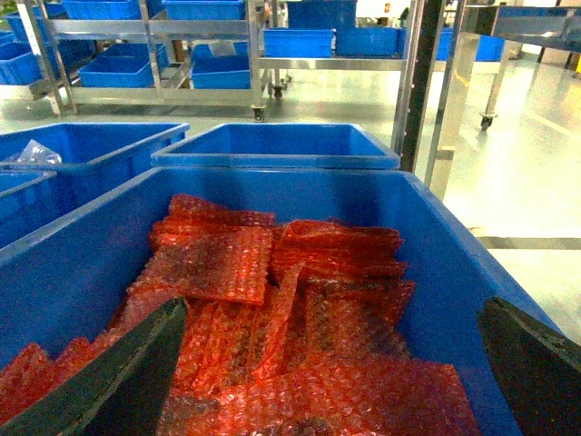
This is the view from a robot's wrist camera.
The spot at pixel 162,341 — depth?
8.5 centimeters, roughly.
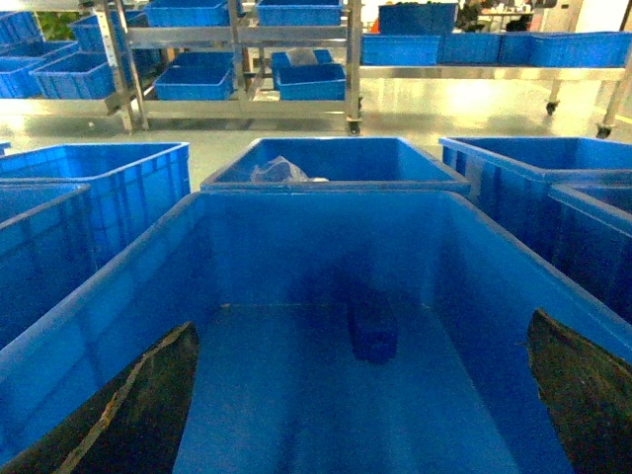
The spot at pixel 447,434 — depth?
34.3 centimeters, roughly.
